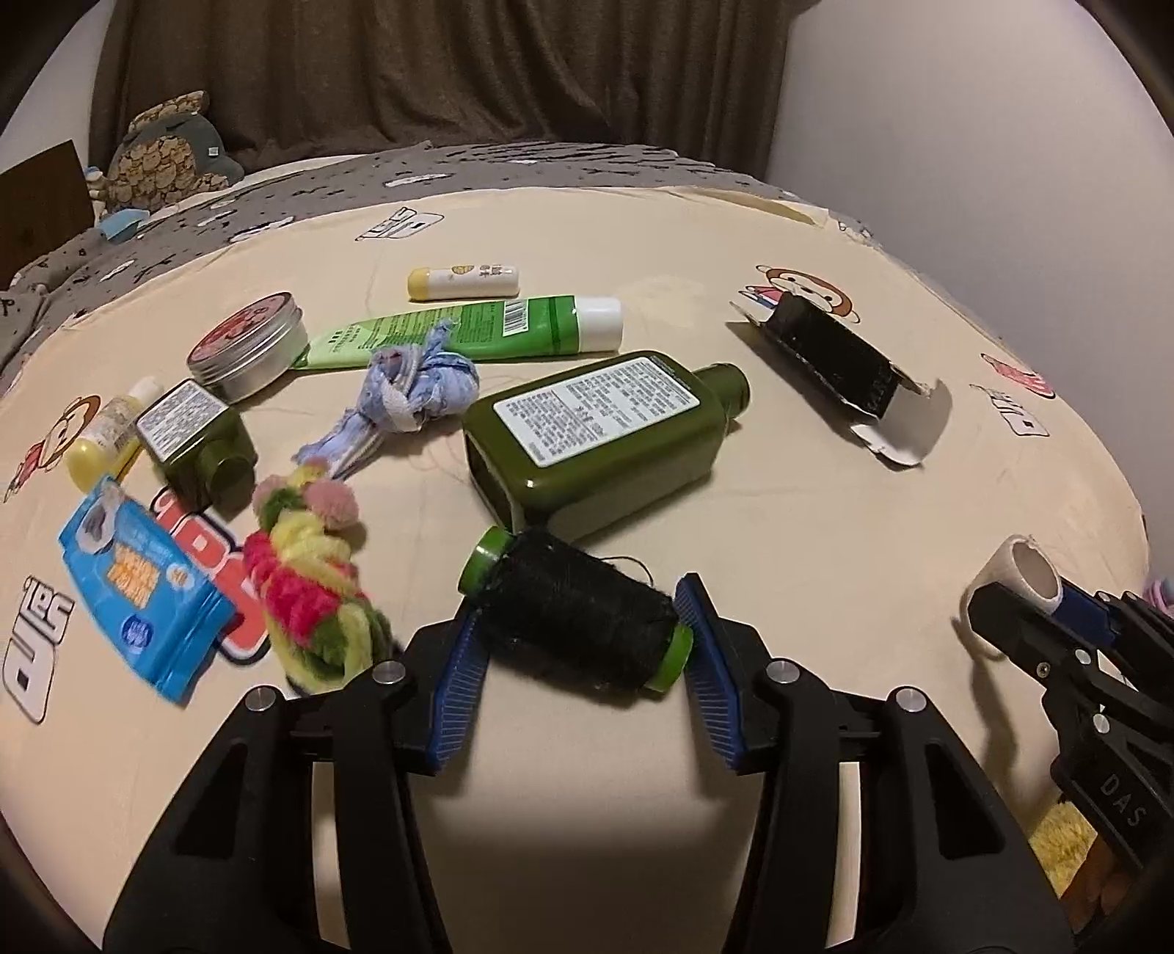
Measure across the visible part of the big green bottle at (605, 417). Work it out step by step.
Actual span ≈ 5.0 cm
Edge pixels: (589, 364), (635, 511)
Apparent span = √((635 − 589)² + (511 − 364)²) = 154 px
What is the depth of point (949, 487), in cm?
16.4
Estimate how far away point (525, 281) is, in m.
0.26
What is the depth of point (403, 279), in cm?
25.9
